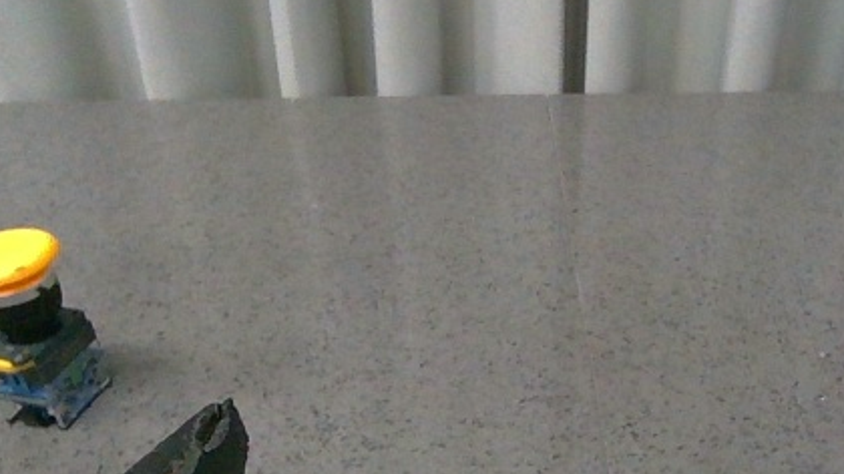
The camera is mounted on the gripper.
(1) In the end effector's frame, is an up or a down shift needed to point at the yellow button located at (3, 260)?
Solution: Shift down.
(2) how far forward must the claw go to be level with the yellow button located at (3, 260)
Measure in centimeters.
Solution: 18 centimeters from the fingertips.
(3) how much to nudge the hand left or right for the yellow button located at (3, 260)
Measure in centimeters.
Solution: Best guess: 19 centimeters left.
